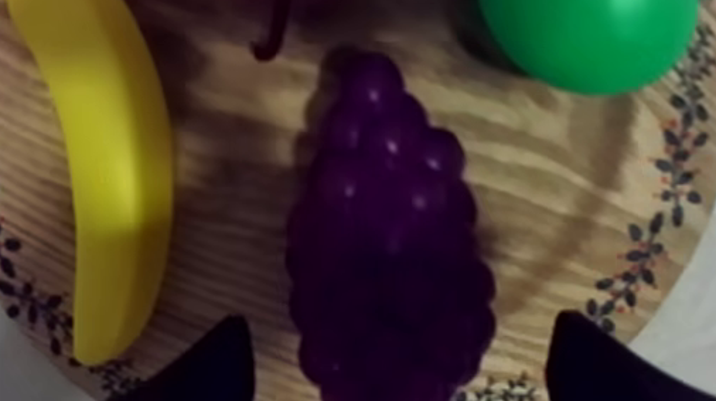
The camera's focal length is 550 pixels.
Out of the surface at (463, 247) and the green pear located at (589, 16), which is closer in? The green pear located at (589, 16)
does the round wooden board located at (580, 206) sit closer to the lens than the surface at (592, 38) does No
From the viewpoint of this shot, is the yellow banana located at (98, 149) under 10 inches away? Yes
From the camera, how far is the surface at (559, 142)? 8 inches
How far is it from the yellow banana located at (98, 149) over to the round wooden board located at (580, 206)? 7 inches
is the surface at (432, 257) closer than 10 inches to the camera Yes
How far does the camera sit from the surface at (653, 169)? 8 inches
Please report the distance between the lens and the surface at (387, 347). 6 inches
